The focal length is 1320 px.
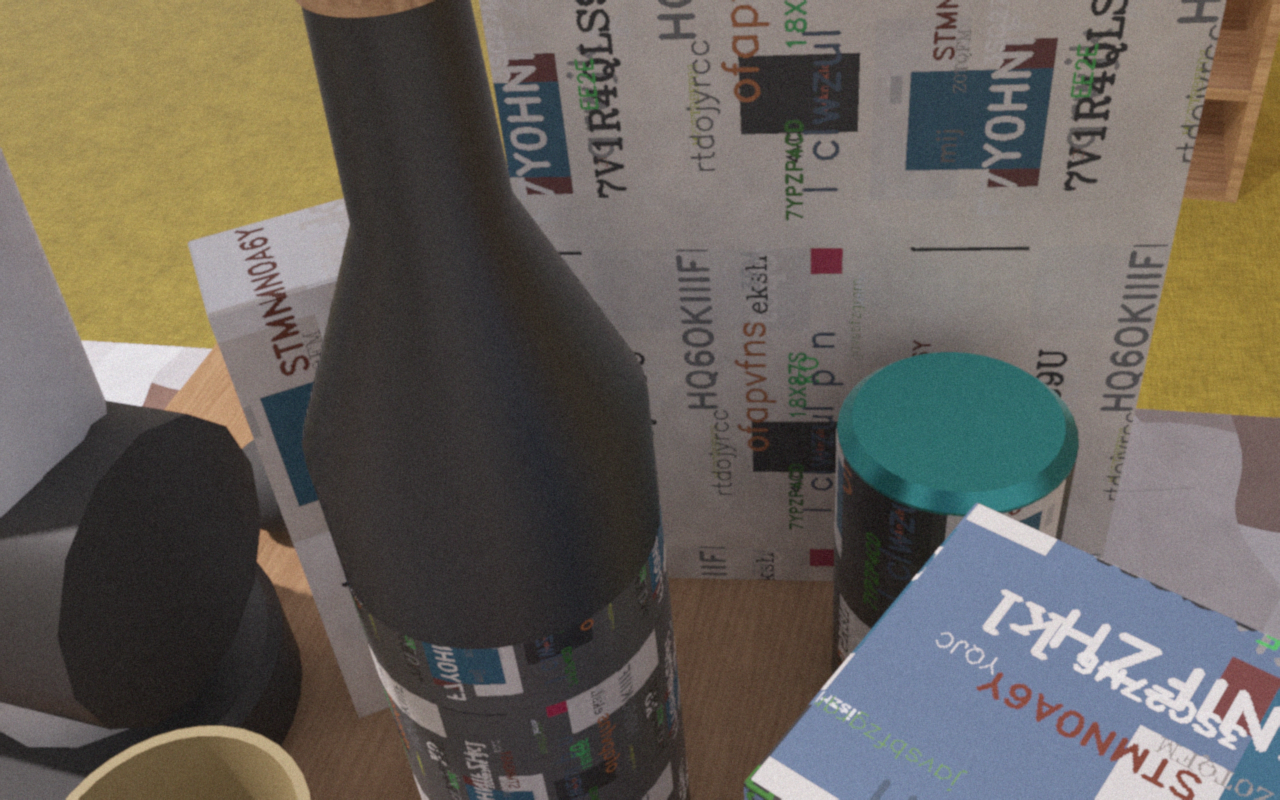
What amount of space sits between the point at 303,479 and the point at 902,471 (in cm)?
17.1

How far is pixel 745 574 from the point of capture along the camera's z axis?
48.5cm

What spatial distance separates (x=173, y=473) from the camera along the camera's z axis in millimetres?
384

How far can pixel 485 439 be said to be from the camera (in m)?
0.254

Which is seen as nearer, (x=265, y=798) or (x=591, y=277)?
(x=265, y=798)

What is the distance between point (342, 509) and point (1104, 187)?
0.226 meters

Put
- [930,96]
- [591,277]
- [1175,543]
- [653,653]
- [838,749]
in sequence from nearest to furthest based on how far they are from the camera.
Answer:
[838,749]
[653,653]
[930,96]
[591,277]
[1175,543]

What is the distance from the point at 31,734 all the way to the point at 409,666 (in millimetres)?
184

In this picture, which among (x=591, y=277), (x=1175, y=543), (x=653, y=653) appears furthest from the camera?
(x=1175, y=543)

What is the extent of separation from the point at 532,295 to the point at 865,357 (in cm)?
18.2

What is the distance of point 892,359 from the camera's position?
41.1cm

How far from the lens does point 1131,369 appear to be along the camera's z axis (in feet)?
1.326

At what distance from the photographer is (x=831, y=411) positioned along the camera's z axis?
42.8 centimetres

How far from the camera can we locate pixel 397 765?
0.440m

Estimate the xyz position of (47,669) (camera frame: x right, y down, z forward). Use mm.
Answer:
(-159, 72, 354)

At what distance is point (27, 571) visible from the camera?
1.142ft

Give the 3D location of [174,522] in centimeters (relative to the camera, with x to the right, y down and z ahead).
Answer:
(-13.7, 3.6, 38.8)

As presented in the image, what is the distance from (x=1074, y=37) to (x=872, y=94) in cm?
5.2

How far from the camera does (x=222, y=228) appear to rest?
185.5 cm

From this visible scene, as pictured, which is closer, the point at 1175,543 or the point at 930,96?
the point at 930,96

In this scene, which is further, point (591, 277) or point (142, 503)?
point (591, 277)

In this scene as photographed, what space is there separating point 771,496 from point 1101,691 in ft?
0.846

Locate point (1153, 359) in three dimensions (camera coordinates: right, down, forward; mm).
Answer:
(580, -46, 1486)
